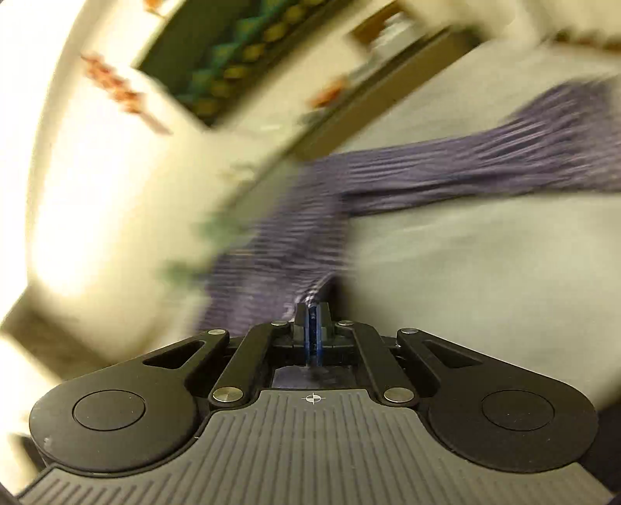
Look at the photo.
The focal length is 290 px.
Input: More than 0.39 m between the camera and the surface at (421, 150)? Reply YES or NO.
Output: NO
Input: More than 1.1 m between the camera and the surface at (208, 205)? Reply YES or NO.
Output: YES
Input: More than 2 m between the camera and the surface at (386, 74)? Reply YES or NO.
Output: NO
